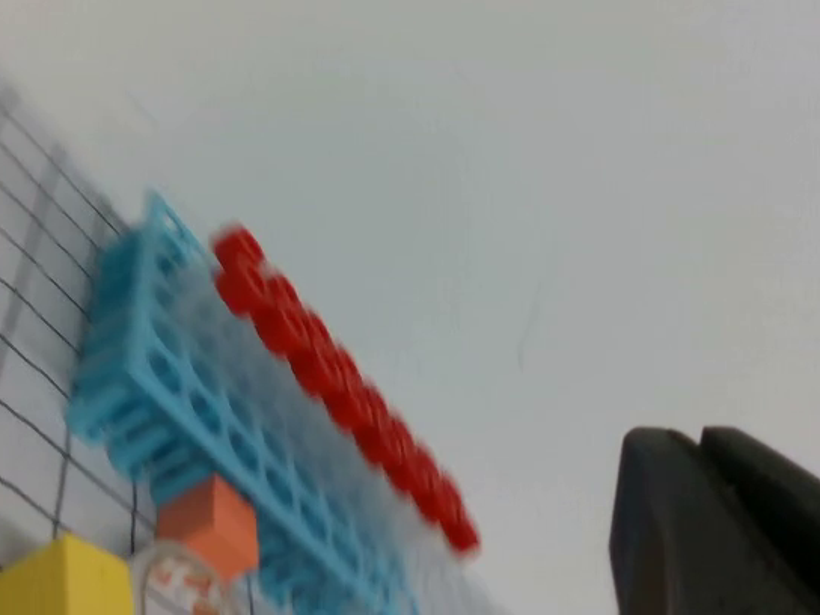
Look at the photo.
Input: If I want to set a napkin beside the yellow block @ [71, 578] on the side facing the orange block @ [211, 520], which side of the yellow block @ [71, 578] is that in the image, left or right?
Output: Right.
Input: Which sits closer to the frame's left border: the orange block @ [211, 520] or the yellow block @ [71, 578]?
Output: The yellow block.
